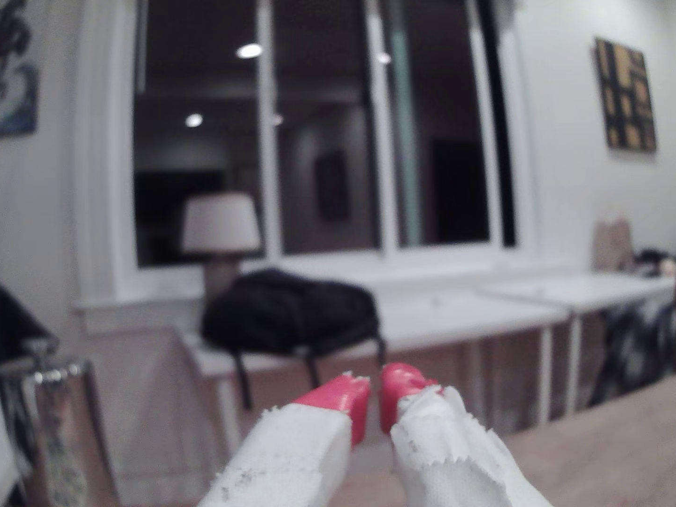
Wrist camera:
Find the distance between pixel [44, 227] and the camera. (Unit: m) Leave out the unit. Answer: 1.62
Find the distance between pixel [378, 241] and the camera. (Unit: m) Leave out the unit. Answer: 2.07
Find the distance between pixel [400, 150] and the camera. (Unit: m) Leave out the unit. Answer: 2.08
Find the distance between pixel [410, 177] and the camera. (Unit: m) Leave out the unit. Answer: 2.10
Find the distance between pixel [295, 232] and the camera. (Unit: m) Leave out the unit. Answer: 1.96
